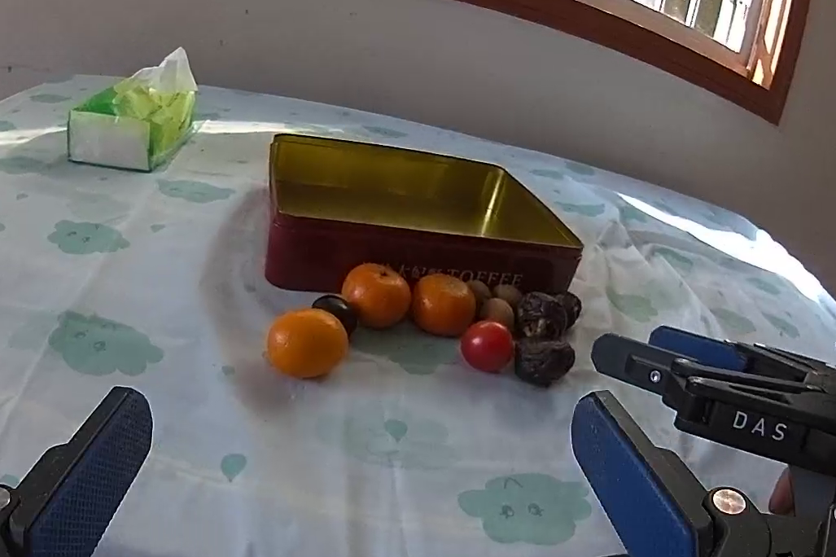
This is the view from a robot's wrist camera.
Input: Tell me which is smaller in real life, the orange @ (306, 342) or the green tissue pack.
1) the orange
2) the green tissue pack
Output: 1)
Input: To reach the green tissue pack, does the orange @ (306, 342) need to go left or right, judging by the image?
1) left
2) right
Output: 1)
Input: If the robot picked up the orange @ (306, 342) and set it down at the green tissue pack, would the object move farther from the camera or closer to the camera?
1) closer
2) farther
Output: 2)
Input: Which direction, right or left, gets the dark wrinkled fruit @ (541, 361) over to the orange @ (306, 342)?
1) right
2) left
Output: 2)
Input: In the image, is the orange @ (306, 342) up or down from the green tissue pack?
1) up
2) down
Output: 2)
Input: Within the camera frame, is the green tissue pack situated up or down from the dark wrinkled fruit @ (541, 361)?
1) up
2) down
Output: 1)
